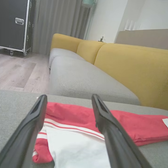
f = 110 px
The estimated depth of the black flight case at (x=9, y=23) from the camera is 2003 millimeters.
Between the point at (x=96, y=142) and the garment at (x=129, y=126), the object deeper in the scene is the garment at (x=129, y=126).
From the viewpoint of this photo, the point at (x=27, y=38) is 2404 millimeters away.
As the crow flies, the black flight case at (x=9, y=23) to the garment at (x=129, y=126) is 2614 millimeters.
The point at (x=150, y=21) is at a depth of 1664 millimeters.
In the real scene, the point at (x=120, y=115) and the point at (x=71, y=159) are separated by 195 millimeters, point to point.
